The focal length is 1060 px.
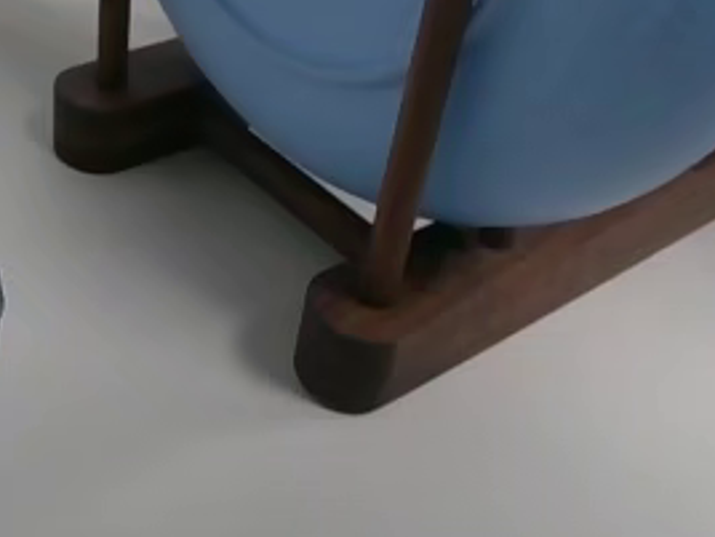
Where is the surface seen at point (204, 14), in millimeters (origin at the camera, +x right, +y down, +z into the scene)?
(-34, -57, 231)

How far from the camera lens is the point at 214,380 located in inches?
8.10

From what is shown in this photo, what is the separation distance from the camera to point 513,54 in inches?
6.84

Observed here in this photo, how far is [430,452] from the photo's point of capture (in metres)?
0.20

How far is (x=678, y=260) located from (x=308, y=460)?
4.80 inches

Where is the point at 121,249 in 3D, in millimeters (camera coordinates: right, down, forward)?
(-53, -4, 232)

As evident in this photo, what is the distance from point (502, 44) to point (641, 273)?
0.10m

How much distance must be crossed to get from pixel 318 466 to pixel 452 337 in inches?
1.61

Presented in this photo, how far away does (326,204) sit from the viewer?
9.53 inches

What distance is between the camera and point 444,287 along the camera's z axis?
0.22 meters

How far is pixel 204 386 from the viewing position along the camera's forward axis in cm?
20.4

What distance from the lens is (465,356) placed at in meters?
0.22

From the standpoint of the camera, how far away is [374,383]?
8.07 inches

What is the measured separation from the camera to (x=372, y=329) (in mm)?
204

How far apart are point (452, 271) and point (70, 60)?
0.447 feet

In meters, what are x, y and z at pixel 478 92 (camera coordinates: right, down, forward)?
(0.020, -0.030, 0.182)

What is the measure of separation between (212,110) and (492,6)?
110 millimetres
